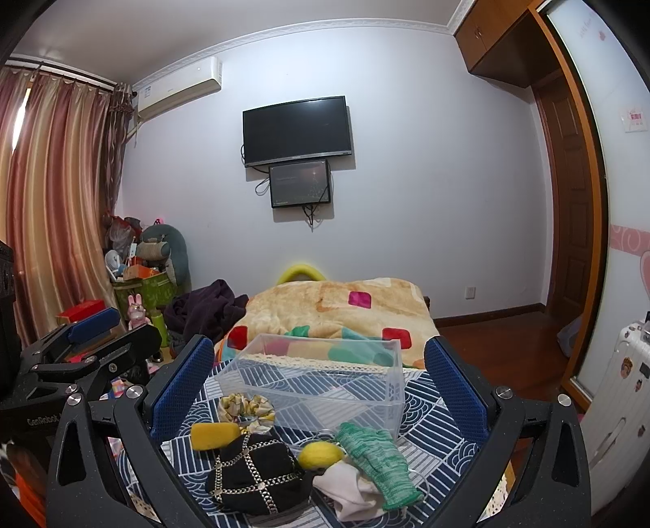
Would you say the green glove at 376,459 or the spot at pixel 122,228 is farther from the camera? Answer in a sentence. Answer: My answer is the spot at pixel 122,228.
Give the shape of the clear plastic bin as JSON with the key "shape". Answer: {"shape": "rectangular"}
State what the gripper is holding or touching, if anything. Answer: Nothing
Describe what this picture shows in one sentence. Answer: A bedroom with a wall-mounted screen and air conditioner, seen past black grippers with blue pads, with a clear plastic bin and several small items on a blue and white patterned cover.
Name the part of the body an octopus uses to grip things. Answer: An octopus grips things with the suckers on its arms.
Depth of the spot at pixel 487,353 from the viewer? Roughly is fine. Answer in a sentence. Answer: It's roughly 1.3 m from the lens.
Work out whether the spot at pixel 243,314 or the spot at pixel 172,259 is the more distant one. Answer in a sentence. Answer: It would be the spot at pixel 172,259.
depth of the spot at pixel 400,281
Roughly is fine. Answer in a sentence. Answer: Its depth is about 1.0 m.
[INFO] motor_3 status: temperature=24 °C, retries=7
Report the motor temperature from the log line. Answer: 24 °C
